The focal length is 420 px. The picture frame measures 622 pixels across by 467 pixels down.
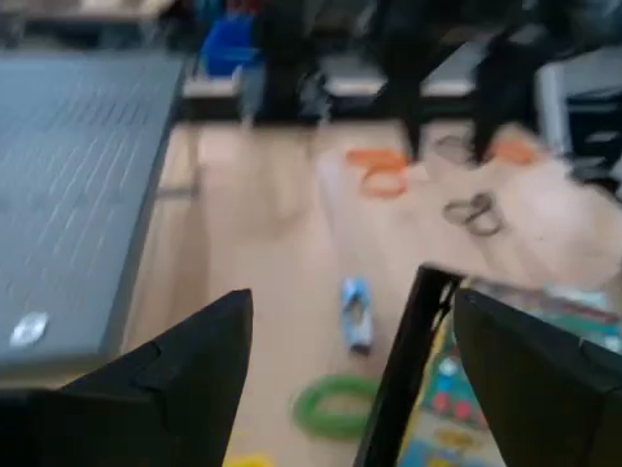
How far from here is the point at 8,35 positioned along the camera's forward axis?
5.171 feet

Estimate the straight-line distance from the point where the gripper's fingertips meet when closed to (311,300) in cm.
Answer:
22.7

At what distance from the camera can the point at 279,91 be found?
1.895 ft

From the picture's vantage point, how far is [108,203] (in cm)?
19.1

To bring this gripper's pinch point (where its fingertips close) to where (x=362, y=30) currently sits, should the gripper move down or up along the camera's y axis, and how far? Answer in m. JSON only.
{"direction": "up", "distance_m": 0.136}

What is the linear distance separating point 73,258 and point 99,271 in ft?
0.05

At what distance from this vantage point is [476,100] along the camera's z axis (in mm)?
272

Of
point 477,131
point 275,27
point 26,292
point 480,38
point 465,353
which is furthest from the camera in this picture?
point 275,27

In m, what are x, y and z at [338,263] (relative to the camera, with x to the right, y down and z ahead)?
(0.024, 0.027, 0.369)

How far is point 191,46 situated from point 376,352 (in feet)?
6.18

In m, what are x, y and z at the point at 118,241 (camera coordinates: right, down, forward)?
(-0.077, 0.003, 0.169)

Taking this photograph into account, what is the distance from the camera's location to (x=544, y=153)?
56.4cm

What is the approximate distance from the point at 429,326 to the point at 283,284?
13.6 centimetres

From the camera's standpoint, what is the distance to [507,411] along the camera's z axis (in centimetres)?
8.2

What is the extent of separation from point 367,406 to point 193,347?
0.21 meters

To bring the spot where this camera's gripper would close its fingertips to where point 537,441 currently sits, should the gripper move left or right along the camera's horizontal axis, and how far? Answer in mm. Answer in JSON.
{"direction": "right", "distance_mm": 28}

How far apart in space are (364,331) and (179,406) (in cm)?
24.7

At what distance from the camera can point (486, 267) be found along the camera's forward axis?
371 mm

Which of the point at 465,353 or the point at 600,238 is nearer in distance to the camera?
the point at 465,353

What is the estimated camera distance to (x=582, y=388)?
2.40 inches

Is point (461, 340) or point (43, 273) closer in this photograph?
point (461, 340)

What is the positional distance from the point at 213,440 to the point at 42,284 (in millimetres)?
105

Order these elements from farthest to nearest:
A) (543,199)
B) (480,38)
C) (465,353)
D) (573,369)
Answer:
1. (543,199)
2. (480,38)
3. (465,353)
4. (573,369)

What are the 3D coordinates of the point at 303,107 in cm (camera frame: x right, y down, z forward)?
(-1.0, -17.9, 59.6)

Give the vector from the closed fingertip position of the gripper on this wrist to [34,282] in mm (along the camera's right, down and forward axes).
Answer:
(-110, -3, 40)

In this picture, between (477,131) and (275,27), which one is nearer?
(477,131)

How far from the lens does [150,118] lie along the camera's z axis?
271 mm
